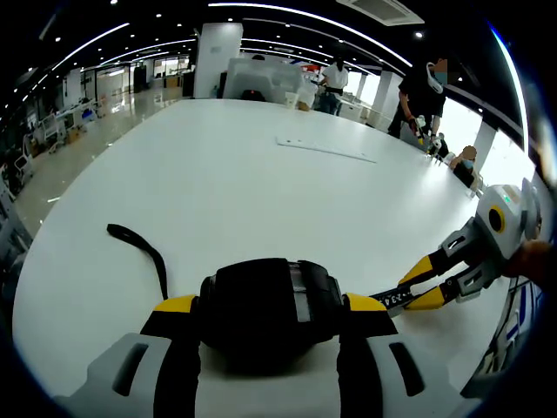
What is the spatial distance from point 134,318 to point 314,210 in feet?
0.859

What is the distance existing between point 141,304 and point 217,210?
0.149 meters

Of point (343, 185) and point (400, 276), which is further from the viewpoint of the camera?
point (343, 185)

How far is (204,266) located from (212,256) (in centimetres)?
1.5

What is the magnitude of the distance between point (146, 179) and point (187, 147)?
134 millimetres

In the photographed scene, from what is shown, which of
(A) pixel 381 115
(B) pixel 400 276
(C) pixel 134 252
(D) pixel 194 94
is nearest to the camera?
(C) pixel 134 252

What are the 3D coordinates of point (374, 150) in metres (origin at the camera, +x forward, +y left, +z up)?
(0.597, -0.380, 0.236)

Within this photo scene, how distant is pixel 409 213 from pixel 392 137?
104.7cm

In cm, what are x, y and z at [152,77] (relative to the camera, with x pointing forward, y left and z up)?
(331.4, 352.2, 390.1)

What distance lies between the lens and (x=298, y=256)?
0.659 feet

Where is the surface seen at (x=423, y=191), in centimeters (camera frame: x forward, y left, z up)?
(43.8, -46.9, 6.6)

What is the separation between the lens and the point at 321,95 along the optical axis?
2360mm

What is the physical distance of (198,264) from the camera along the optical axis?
17.2 cm

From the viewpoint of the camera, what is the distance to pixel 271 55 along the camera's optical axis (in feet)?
14.643

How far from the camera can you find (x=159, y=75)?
3427 mm

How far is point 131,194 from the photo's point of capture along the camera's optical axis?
223 mm

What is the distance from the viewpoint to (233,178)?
0.950 feet

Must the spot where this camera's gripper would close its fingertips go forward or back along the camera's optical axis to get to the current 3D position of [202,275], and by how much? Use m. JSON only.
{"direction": "forward", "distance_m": 0.048}

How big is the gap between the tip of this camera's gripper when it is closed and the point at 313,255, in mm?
99

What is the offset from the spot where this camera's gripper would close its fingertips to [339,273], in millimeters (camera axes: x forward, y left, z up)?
(75, -70, -11)

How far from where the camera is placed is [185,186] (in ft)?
0.837

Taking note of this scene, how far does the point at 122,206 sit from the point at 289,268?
0.861 feet

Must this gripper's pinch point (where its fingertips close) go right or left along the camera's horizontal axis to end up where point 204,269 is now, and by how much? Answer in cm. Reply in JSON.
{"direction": "left", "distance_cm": 7.4}

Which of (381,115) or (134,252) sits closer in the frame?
(134,252)

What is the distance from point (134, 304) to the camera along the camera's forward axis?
0.118m

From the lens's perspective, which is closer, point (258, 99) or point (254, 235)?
point (254, 235)

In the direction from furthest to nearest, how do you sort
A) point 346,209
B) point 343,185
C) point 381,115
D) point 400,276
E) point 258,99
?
1. point 381,115
2. point 258,99
3. point 343,185
4. point 346,209
5. point 400,276
